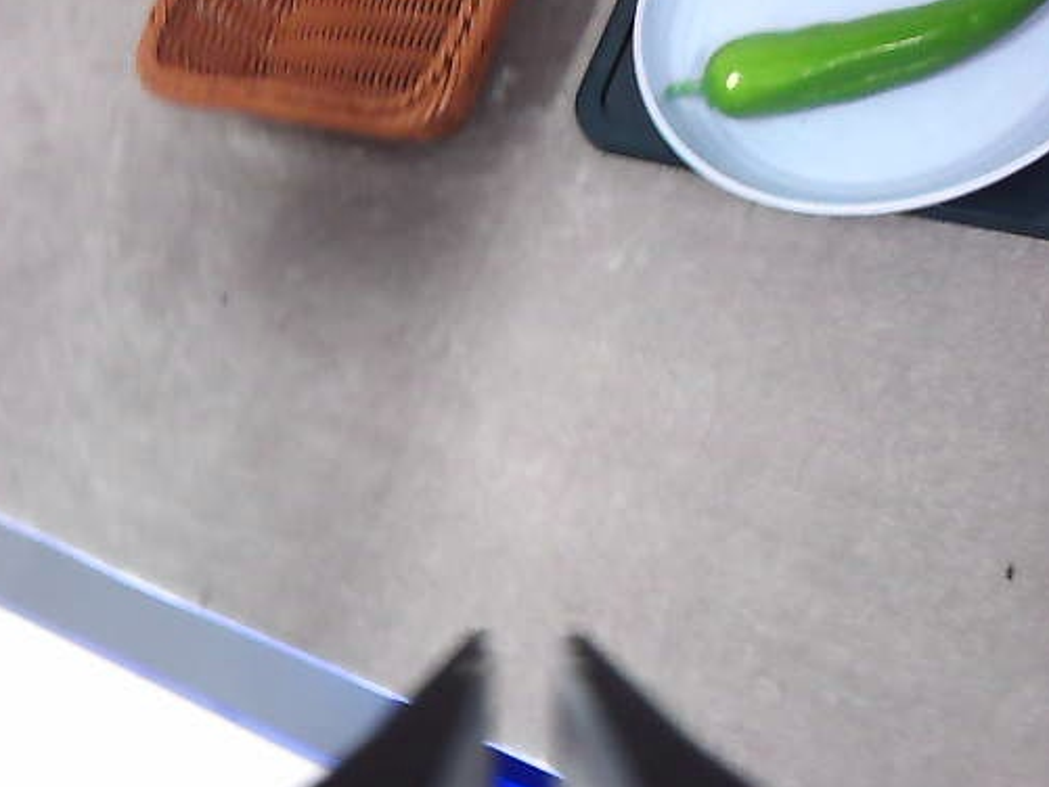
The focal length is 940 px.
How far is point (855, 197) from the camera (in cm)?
37.9
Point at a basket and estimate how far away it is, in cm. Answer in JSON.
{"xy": [380, 55], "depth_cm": 48.8}
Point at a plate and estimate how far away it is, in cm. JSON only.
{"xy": [939, 139], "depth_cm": 37.5}
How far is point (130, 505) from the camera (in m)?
0.49
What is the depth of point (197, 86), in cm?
46.2
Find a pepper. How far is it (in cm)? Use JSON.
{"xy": [836, 61], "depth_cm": 37.1}
